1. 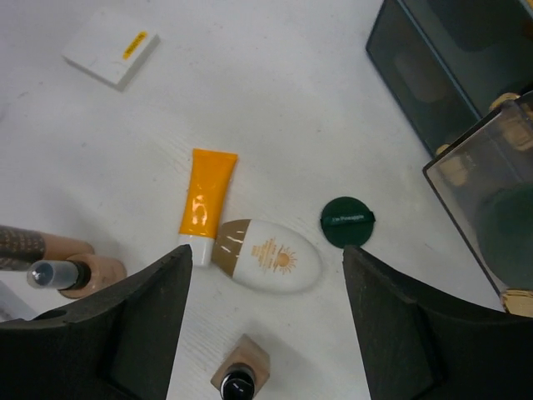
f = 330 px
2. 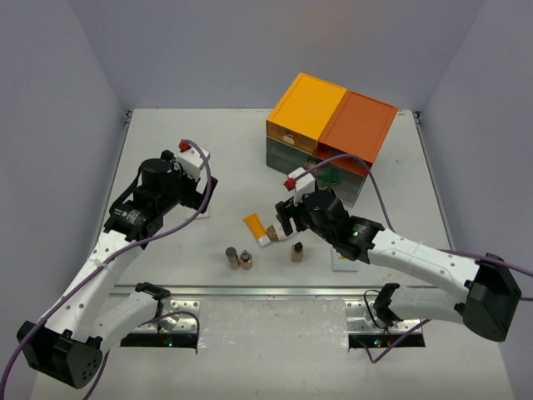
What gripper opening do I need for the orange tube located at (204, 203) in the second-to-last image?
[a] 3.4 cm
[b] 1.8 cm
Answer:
a
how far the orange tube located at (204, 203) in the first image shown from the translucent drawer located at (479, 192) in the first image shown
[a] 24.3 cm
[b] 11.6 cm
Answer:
a
